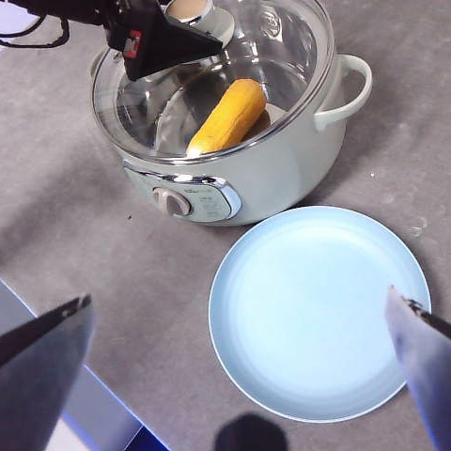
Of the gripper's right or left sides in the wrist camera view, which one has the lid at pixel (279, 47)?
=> Right
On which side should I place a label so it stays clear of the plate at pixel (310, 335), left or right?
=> Left
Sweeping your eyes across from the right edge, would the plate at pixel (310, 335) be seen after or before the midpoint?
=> Before
